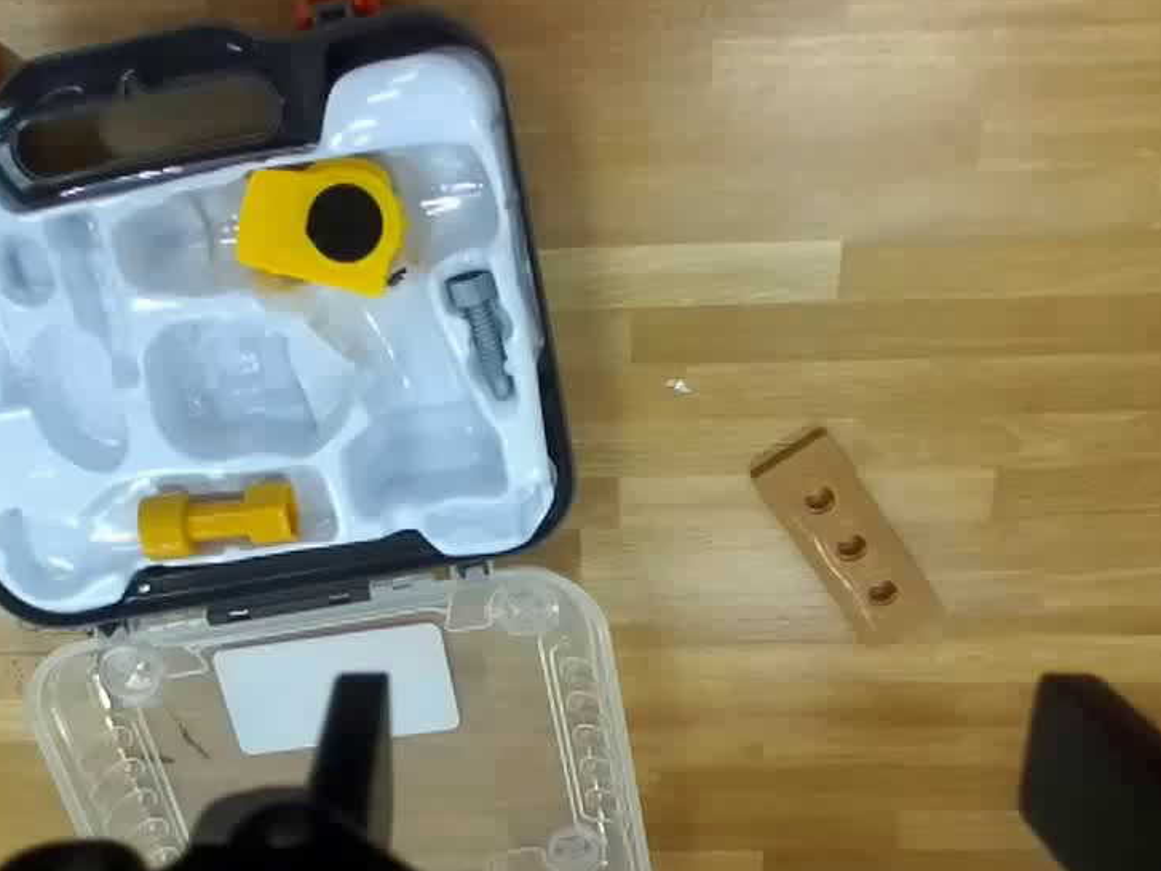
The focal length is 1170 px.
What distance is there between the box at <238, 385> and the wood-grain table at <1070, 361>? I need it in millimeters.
373 millimeters
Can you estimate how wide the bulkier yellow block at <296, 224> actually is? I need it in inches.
2.6 inches
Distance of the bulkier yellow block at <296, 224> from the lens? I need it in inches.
18.2 inches
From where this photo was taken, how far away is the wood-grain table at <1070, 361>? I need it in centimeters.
52.9 centimeters
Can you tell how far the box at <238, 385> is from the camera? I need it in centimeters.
51.5 centimeters
